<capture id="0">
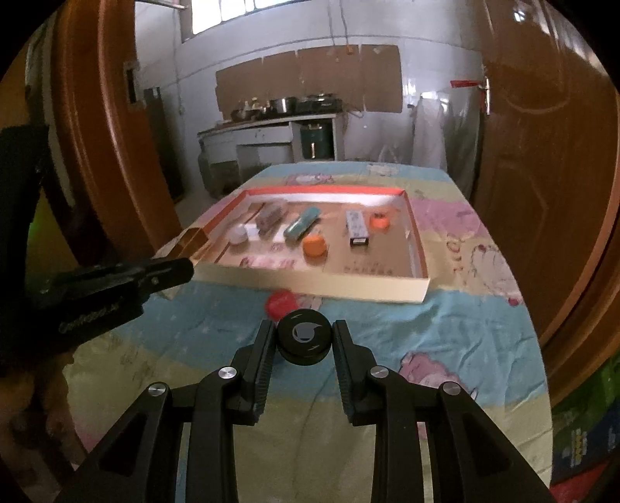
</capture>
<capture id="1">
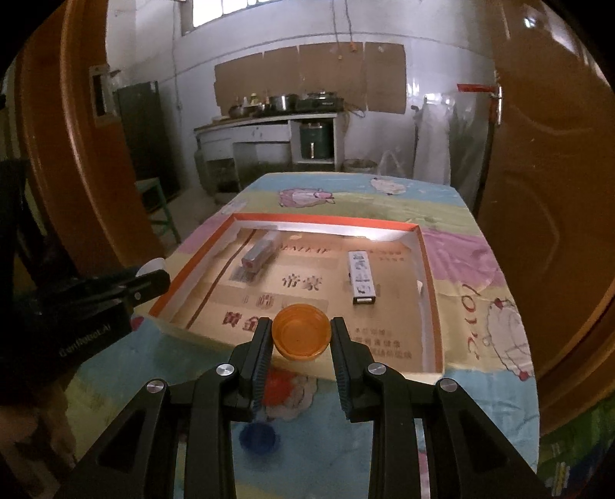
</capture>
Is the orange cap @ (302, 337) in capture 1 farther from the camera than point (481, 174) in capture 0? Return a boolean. false
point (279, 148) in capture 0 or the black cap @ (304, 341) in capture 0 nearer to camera the black cap @ (304, 341) in capture 0
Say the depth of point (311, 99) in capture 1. 1.35 metres
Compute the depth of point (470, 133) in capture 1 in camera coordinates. 1.06 metres
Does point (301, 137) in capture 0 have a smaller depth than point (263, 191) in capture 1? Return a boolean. false
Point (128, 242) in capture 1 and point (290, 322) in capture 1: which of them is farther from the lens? point (128, 242) in capture 1
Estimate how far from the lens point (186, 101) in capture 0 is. 2.03 metres
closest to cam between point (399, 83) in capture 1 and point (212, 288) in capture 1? point (212, 288) in capture 1
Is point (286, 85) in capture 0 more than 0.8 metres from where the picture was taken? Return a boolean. true
